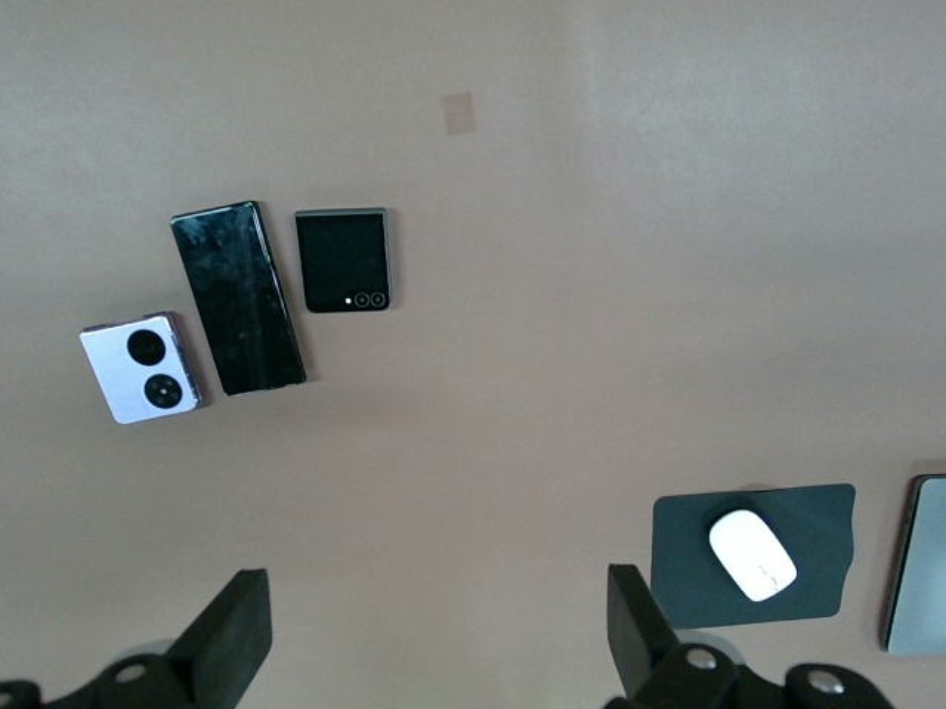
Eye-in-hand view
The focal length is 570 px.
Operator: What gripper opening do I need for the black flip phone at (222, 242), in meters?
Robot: About 0.074 meters across.
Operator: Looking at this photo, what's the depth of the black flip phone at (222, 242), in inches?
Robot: The depth is 18.4 inches.
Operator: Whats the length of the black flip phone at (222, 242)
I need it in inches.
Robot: Roughly 6.1 inches at its longest.
